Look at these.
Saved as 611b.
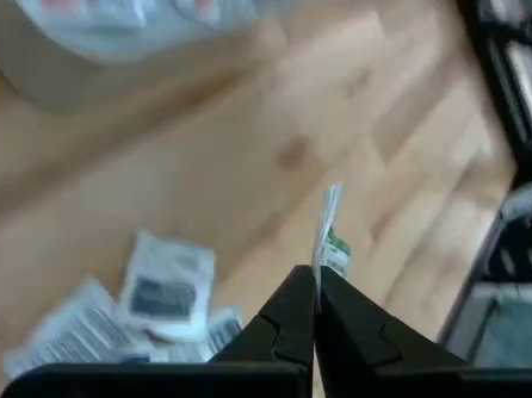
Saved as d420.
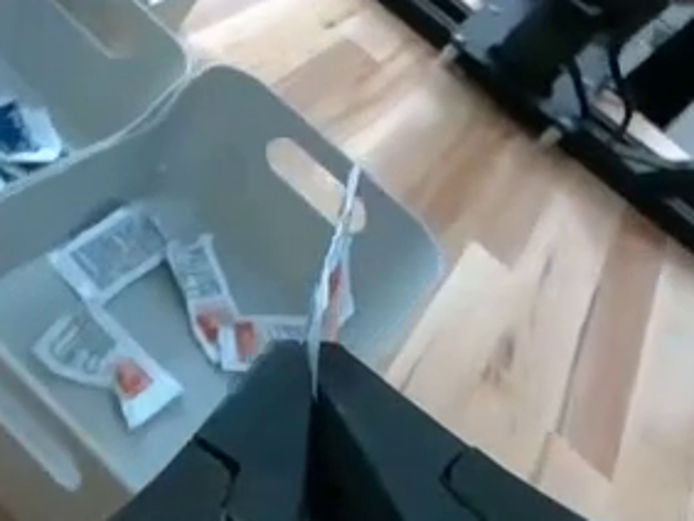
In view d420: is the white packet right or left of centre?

Left.

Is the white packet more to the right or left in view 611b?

Left.

